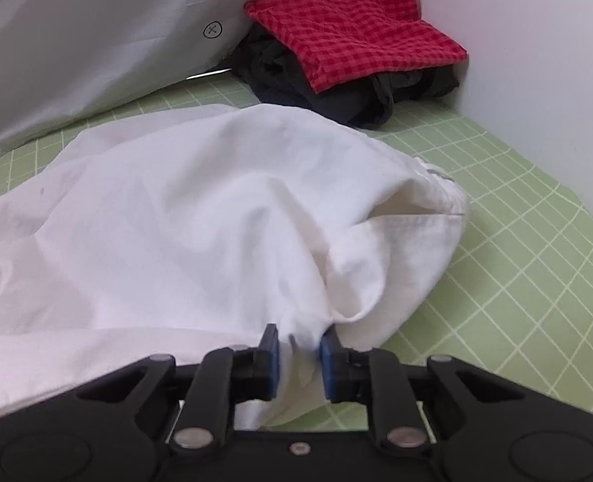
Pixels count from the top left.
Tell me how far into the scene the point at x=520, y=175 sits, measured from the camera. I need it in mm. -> 418
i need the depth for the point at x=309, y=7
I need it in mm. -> 417
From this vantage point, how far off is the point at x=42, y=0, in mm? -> 269
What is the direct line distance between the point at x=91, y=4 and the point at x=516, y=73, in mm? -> 560
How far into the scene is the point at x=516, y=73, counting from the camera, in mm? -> 402
